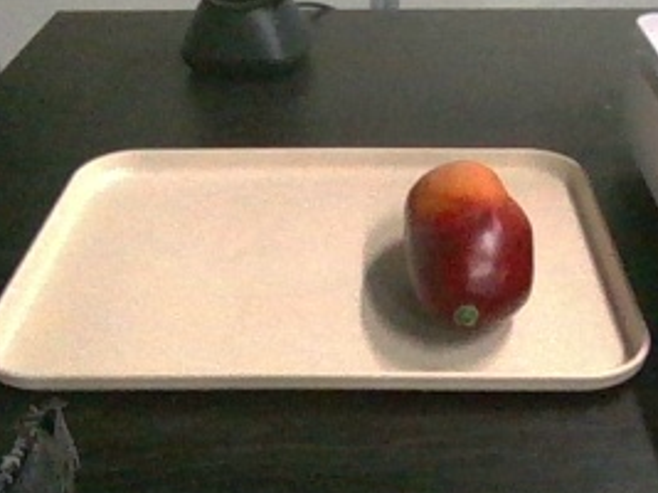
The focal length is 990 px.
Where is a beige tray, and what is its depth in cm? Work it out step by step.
Position in the image: (181, 267)
Edges: (20, 268), (619, 268)
Apparent size = 619 - 20 = 599 px
Actual size ≈ 30.5 cm
Distance from the camera = focal length · actual size / apparent size = 990 · 30.5 / 599 = 50.4 cm
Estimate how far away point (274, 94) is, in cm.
71.8
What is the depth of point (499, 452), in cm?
39.9
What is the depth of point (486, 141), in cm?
64.7
